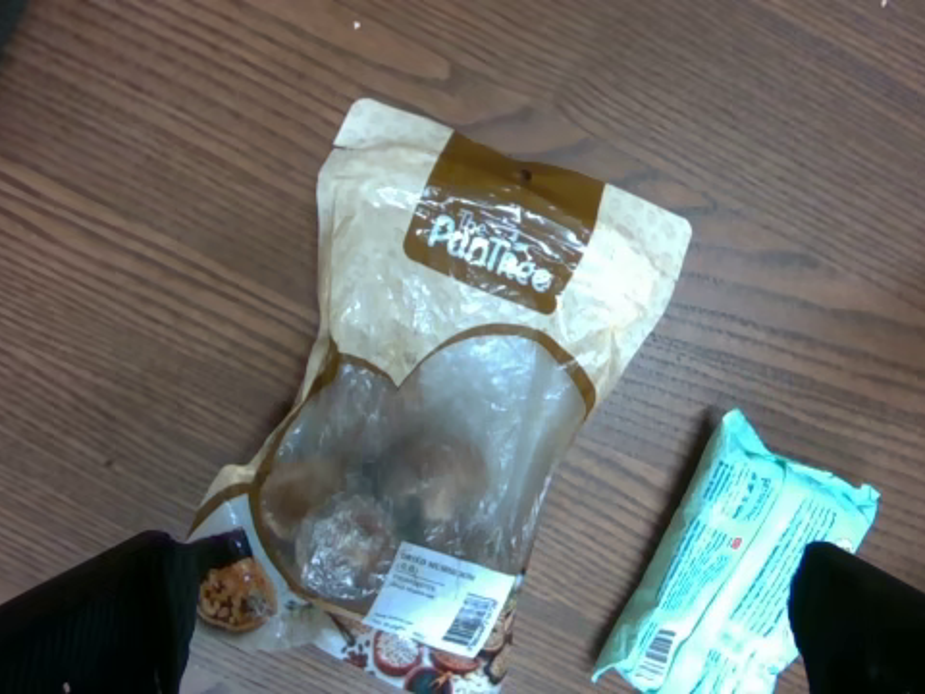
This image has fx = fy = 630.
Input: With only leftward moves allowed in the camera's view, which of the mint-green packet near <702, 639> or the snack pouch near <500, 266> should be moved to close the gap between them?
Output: the mint-green packet
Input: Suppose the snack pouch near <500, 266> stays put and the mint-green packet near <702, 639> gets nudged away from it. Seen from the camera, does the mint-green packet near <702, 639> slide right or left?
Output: right
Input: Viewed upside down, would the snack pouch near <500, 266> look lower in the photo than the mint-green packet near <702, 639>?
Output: yes
